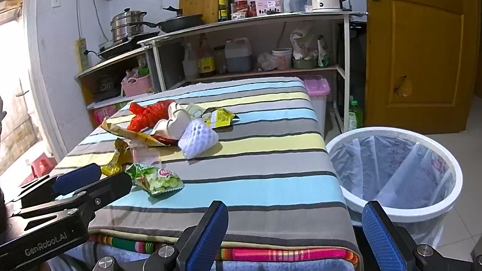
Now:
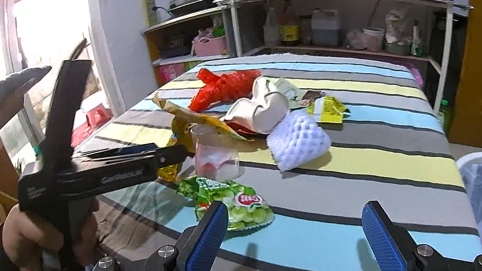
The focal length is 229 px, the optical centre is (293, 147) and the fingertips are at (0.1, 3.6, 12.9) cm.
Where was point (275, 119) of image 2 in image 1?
[182, 128]
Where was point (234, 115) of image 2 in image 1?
[156, 130]
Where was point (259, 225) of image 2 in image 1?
[173, 189]
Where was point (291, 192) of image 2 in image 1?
[194, 171]
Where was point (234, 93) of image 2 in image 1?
[156, 119]
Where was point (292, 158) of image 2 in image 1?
[192, 149]
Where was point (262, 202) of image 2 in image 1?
[174, 173]
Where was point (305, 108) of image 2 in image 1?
[205, 120]
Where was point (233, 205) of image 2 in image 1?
[157, 177]
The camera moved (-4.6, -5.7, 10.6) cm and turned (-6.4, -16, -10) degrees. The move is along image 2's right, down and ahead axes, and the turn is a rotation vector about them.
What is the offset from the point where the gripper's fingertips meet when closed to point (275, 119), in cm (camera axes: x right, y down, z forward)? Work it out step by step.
Match in image 1: (182, 128)
Lens distortion: too large to triangulate
Depth by eye ≈ 23.3 cm
Right of the camera = (x − centre x) × depth ÷ focal length = (275 − 293) × 23.3 ÷ 229 = -1.8 cm
Down from the camera = (y − centre y) × depth ÷ focal length = (119 − 147) × 23.3 ÷ 229 = -2.8 cm
From the fingertips = (right, down, depth) − fingertips = (-1.8, -2.8, 23.3) − (0.1, 3.6, 12.9) = (-1.9, -6.4, 10.4) cm
Between the fingers? no
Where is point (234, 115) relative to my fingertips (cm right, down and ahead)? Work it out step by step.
Match in image 1: (156, 130)
Lens distortion: too large to triangulate
Depth by eye ≈ 24.0 cm
Right of the camera ≈ -6.4 cm
Down from the camera ≈ -3.4 cm
From the fingertips = (right, down, depth) − fingertips = (-6.4, -3.4, 24.0) − (0.1, 3.6, 12.9) = (-6.5, -7.0, 11.1) cm
Between the fingers? no
